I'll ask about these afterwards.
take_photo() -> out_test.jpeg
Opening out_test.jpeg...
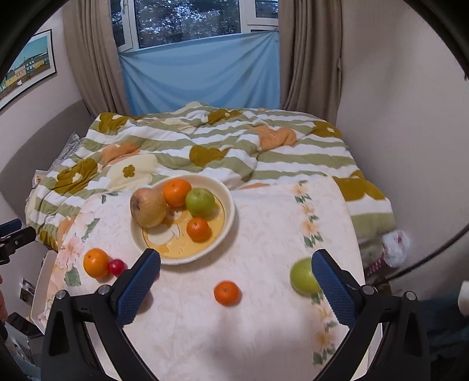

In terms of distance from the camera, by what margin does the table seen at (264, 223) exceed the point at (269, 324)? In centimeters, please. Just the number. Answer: 11.5
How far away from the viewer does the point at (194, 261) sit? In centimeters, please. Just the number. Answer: 27.4
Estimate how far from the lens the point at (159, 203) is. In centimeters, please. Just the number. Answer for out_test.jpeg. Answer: 28.3
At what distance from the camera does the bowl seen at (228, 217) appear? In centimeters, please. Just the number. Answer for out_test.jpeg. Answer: 29.3
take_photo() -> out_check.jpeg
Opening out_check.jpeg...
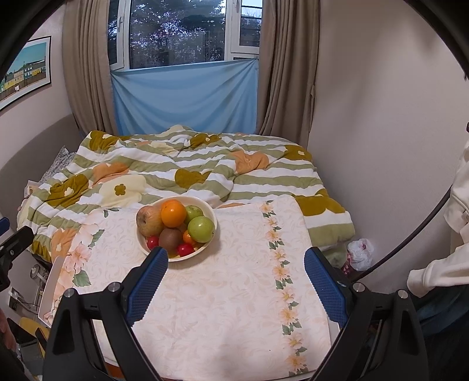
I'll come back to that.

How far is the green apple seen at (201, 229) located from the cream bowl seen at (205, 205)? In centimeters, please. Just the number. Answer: 11.0
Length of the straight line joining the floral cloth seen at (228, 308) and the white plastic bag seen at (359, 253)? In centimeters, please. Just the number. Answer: 68.3
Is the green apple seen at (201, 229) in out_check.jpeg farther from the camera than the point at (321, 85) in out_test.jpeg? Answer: nope
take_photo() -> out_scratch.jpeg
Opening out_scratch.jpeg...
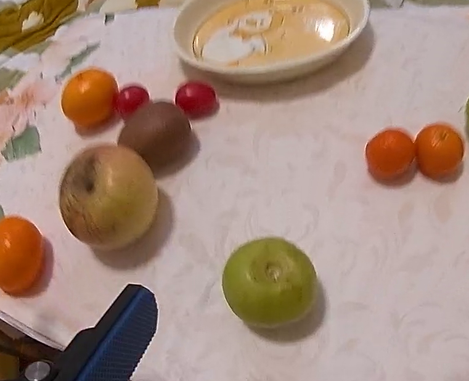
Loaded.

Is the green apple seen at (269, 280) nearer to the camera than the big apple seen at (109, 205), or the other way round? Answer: green apple
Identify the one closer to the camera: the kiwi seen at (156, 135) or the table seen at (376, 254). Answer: table
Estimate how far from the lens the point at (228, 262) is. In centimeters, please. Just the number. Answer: 20.2
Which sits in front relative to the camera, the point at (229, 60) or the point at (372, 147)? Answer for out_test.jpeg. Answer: point at (372, 147)
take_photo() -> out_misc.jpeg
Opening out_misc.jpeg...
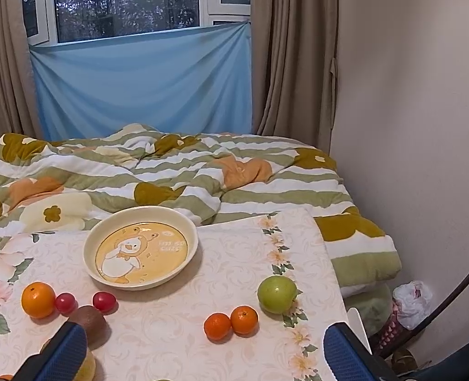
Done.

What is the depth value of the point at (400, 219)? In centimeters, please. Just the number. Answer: 87.9
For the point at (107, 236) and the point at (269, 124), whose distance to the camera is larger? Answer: point at (269, 124)
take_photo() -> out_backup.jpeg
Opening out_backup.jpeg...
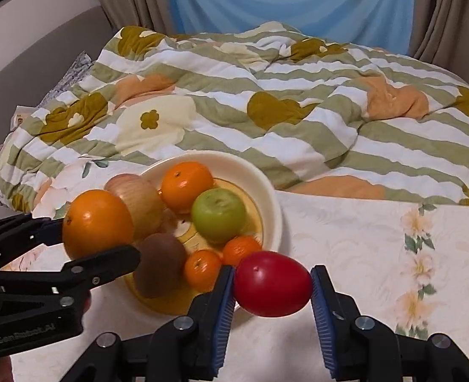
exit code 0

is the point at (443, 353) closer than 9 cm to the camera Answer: yep
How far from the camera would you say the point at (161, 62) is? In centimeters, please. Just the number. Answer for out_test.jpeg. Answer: 105.0
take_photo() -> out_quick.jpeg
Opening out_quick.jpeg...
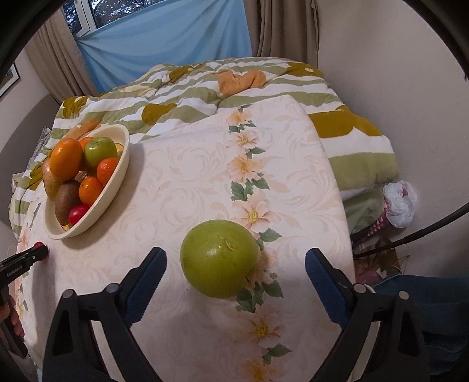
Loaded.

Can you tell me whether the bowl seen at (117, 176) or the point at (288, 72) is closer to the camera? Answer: bowl seen at (117, 176)
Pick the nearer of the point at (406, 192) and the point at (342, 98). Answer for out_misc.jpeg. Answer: point at (406, 192)
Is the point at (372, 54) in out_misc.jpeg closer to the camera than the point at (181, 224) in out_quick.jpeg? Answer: nope
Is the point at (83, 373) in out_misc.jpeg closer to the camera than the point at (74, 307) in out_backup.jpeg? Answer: nope
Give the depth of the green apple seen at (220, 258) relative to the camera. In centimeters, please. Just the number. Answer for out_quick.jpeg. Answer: 9.8
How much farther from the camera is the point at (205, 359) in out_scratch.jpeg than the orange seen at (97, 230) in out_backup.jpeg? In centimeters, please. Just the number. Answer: 6.3
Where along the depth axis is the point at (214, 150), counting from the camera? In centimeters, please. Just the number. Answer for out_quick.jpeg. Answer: 20.5
